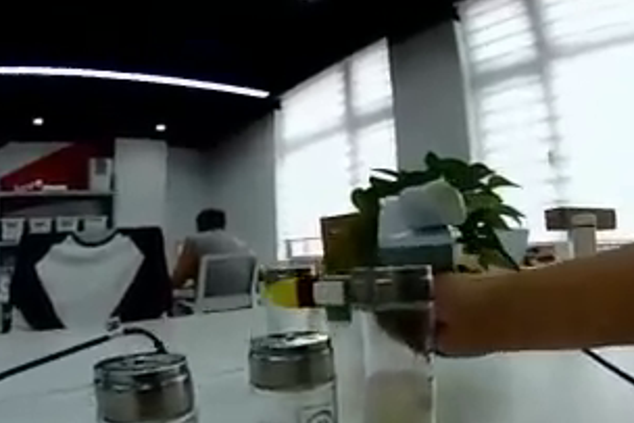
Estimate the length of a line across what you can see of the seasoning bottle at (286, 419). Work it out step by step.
True span ≈ 4.1 cm
Opposite edges: (258, 422), (336, 415)
Span in the image = √((336 - 258)² + (422 - 415)²) = 78 px
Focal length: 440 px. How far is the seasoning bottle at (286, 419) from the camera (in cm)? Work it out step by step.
Depth = focal length × true span / span in the image = 440 × 4.1 / 78 = 23.1 cm
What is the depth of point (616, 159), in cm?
195.1
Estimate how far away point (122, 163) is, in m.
4.678
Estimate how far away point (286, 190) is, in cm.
434.6
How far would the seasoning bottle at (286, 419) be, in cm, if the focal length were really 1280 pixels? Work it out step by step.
Depth = focal length × true span / span in the image = 1280 × 4.1 / 78 = 67.3 cm
